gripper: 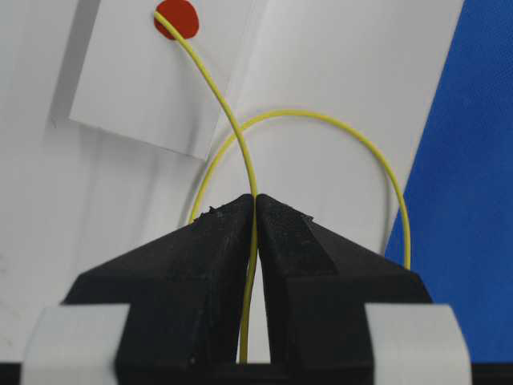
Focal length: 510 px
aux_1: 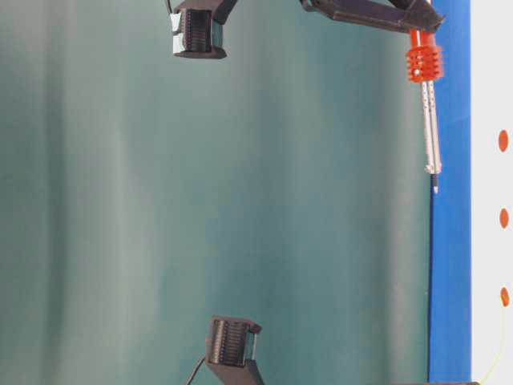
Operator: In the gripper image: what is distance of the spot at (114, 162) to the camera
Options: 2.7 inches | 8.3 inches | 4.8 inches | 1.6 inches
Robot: 8.3 inches
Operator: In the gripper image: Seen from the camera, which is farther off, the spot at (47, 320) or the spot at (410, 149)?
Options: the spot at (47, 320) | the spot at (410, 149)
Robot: the spot at (410, 149)
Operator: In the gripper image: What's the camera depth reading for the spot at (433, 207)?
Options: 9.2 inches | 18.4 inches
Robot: 9.2 inches
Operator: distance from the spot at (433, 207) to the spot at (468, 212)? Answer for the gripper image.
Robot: 0.7 inches
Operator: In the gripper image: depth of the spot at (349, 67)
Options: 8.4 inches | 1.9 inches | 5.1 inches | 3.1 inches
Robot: 8.4 inches
